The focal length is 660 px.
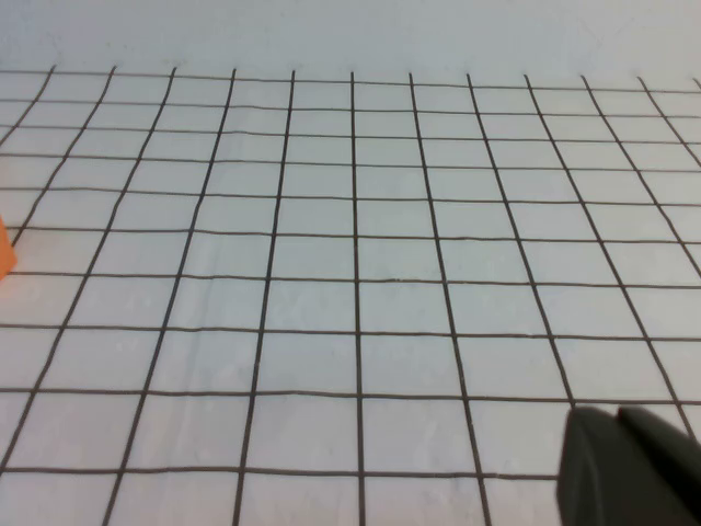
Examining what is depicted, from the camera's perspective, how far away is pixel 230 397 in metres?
0.298

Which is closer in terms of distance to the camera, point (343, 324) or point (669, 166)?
point (343, 324)

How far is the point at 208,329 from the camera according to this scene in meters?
0.329

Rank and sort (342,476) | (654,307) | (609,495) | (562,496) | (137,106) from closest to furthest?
(609,495) < (562,496) < (342,476) < (654,307) < (137,106)

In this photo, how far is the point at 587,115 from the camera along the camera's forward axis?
50.3 cm

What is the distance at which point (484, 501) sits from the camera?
266mm

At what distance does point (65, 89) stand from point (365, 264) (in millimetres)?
294

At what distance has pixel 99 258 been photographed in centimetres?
36.8

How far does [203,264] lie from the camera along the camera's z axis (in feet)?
1.200

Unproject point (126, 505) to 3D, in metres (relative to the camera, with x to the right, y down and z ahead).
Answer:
(-0.083, 0.091, 0.259)

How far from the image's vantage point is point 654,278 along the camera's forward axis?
1.220 ft

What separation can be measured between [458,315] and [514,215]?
99mm

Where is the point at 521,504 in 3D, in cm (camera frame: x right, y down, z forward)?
(7.2, 9.4, 26.6)

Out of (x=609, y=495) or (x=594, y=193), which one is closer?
(x=609, y=495)

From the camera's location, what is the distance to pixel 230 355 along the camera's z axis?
31.6 centimetres

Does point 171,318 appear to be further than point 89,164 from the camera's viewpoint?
No

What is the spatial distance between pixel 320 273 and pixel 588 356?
5.64 inches

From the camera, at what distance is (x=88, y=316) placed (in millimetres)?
334

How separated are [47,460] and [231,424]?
75 mm

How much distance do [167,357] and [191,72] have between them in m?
0.297

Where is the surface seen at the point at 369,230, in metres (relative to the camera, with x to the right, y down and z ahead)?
(0.017, -0.024, 0.394)

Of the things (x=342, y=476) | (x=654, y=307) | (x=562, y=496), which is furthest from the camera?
(x=654, y=307)
